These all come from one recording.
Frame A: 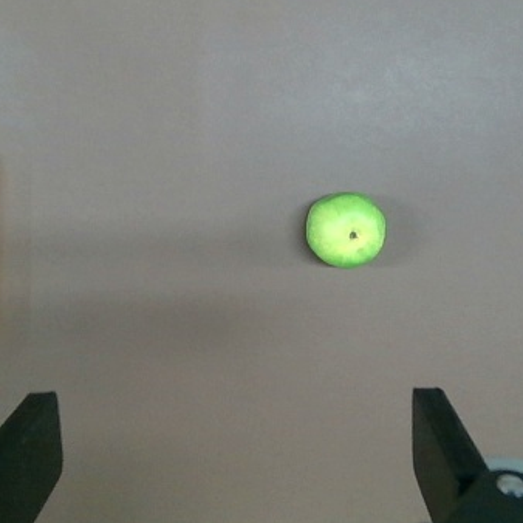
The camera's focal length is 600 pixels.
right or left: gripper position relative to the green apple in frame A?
Left

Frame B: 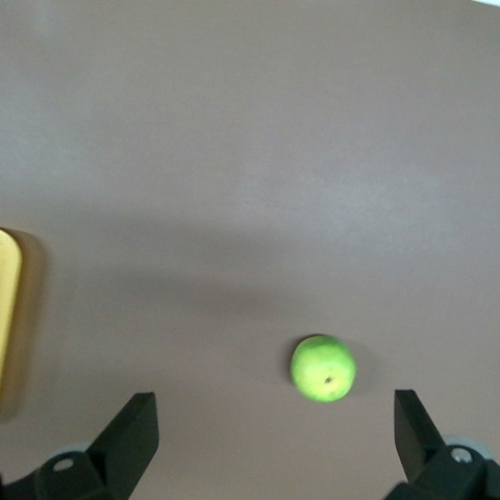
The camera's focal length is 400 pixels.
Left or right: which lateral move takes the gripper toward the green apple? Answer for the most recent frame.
Right

